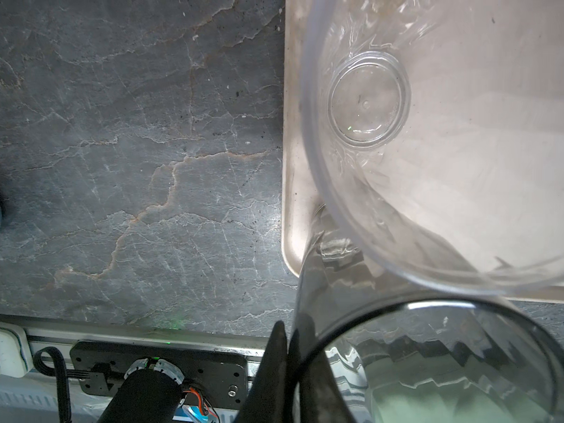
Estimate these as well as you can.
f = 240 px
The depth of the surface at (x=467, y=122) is 16 cm.
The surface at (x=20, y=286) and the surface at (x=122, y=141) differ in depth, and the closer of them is the surface at (x=122, y=141).
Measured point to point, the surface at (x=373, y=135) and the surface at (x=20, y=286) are 38 cm apart.
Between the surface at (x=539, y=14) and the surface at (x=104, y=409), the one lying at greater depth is the surface at (x=104, y=409).
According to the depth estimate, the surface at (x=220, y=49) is 17 cm from the camera.
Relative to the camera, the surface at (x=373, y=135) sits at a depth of 17 cm.
